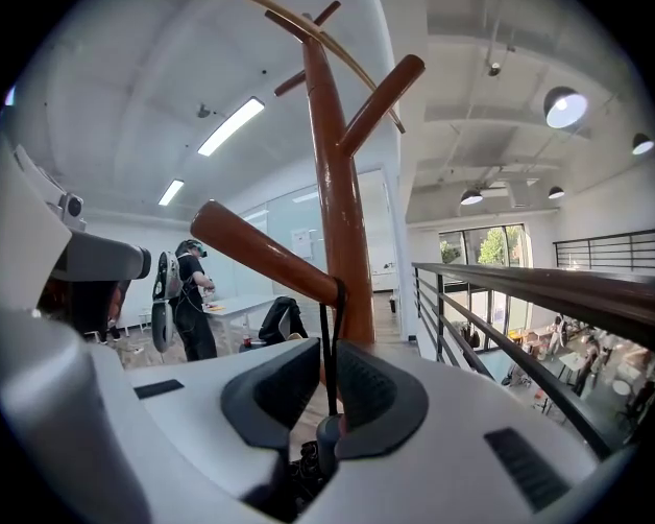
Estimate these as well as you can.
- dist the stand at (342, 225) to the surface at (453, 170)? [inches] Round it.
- The distance is about 195 inches.
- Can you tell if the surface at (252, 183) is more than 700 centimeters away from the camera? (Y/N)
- N
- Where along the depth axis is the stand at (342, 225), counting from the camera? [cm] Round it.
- I'd estimate 10 centimeters.
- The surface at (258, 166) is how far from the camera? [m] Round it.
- Around 2.84 meters.
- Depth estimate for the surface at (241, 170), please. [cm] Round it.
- Roughly 287 centimeters from the viewpoint.
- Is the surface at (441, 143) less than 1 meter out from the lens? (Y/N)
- N
